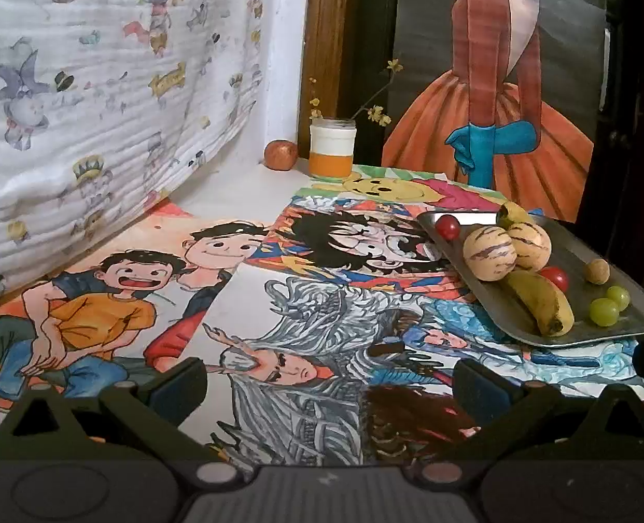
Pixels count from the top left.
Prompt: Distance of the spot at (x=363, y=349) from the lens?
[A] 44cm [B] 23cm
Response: [B]

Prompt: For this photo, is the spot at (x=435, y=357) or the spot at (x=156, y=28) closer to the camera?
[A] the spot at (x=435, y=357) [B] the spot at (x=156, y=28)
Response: [A]

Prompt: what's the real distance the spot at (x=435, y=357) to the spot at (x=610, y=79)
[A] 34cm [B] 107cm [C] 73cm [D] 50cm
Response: [B]

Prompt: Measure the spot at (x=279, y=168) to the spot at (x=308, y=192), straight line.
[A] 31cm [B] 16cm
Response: [B]

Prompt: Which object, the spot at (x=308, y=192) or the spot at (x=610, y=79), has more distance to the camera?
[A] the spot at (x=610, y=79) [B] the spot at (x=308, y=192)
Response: [A]

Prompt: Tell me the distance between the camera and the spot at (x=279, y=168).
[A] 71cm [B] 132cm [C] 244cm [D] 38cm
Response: [A]

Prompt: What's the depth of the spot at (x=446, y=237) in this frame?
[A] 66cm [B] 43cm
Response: [B]

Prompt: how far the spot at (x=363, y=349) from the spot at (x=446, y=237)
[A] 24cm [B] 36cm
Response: [A]

